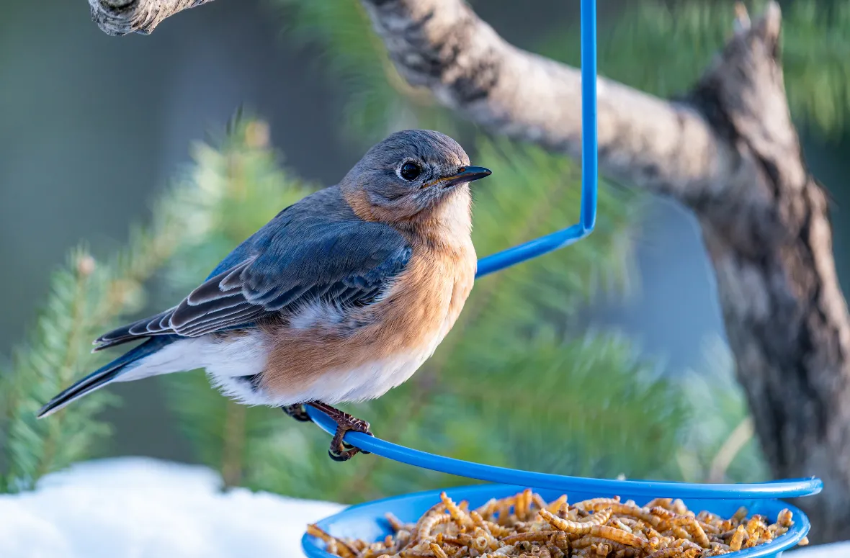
(1) In terms of distance to the camera, which is greater: the blue feeder dish @ 477,496 or the pile of dried mealworm?
Solution: The blue feeder dish.
(2) I'd like to know the distance between the blue feeder dish @ 477,496 and the pile of dried mealworm @ 566,531. Report lengths in millimeters.
Solution: Close to 75 mm.
(3) longest dimension the pile of dried mealworm
Report lengths in millimeters.
Solution: I'd put the pile of dried mealworm at 149 mm.
(4) what length is the blue feeder dish @ 477,496
Report lengths in millimeters.
Solution: Somewhere around 160 mm.
